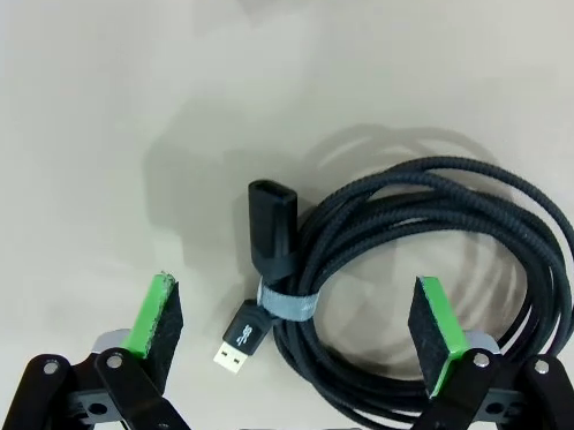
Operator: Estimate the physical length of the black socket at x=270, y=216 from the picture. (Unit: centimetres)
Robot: The estimate for the length of the black socket at x=270, y=216 is 4 cm.
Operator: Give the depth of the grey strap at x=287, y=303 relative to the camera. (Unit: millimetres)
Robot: The grey strap at x=287, y=303 is at a depth of 147 mm.
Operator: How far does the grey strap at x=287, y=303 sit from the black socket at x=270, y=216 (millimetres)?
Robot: The actual distance between the black socket at x=270, y=216 and the grey strap at x=287, y=303 is close to 36 mm.
